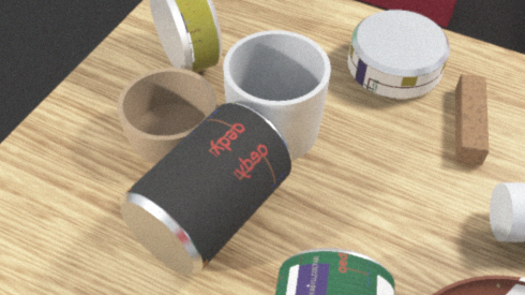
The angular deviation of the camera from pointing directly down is 39 deg.
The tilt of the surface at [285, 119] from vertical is 1 deg.
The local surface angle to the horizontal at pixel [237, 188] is 50 deg.
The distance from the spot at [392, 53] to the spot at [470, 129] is 9.2 cm.
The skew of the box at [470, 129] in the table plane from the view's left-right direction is 80 deg.
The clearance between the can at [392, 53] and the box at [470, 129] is 1.5 cm.
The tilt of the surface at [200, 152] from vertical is 85 deg.
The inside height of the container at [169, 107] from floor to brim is 3.5 cm.
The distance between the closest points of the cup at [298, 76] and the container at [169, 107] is 0.7 cm.
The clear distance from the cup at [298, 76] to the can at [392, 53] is 5.1 cm.
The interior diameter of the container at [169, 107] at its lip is 7.0 cm.
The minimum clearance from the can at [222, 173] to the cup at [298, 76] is 0.4 cm.
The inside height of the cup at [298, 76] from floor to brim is 6.6 cm.
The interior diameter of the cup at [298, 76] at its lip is 7.3 cm.
